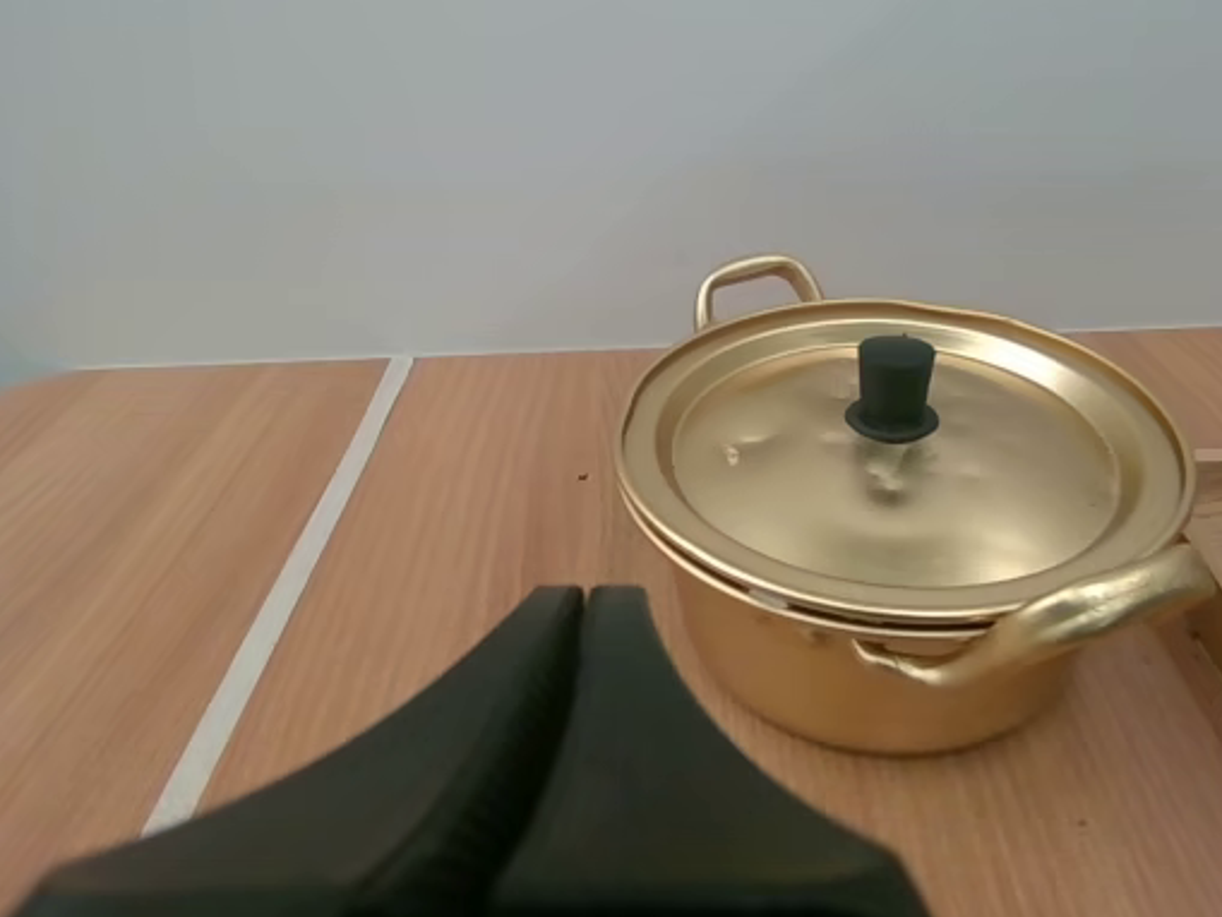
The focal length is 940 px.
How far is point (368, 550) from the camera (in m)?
0.362
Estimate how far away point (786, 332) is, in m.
0.341
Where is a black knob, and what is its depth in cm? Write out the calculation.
Pixel: (889, 392)
Edges: (891, 337), (891, 442)
Apparent size = 442 - 337 = 105 px
Physical size ≈ 3.1 cm
Distance = focal length * physical size / apparent size = 940 * 3.1 / 105 = 27.8 cm
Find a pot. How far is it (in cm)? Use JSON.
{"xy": [865, 670], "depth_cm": 23.6}
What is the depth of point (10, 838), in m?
0.259
